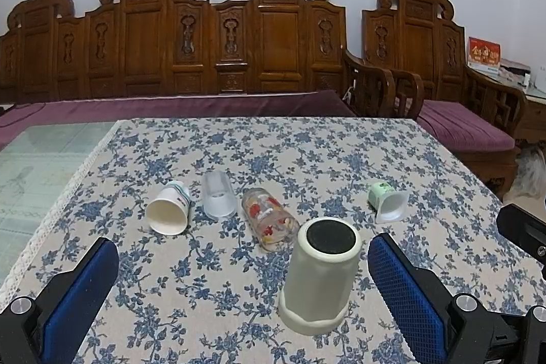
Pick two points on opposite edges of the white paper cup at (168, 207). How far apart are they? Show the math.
Physical size ≈ 7.1 cm
Opposite edges: (156, 196), (188, 226)
Size in pixels = √((188 − 156)² + (226 − 196)²) = 44 px
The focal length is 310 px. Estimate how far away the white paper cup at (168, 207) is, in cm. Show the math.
Distance from the camera = focal length × physical size ÷ size in pixels = 310 × 7.1 ÷ 44 = 50.0 cm
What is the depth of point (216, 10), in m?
1.486
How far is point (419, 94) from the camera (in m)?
1.013
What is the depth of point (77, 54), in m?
1.530
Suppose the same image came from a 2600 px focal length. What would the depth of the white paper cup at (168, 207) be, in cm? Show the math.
Distance from the camera = focal length × physical size ÷ size in pixels = 2600 × 7.1 ÷ 44 = 419.5 cm
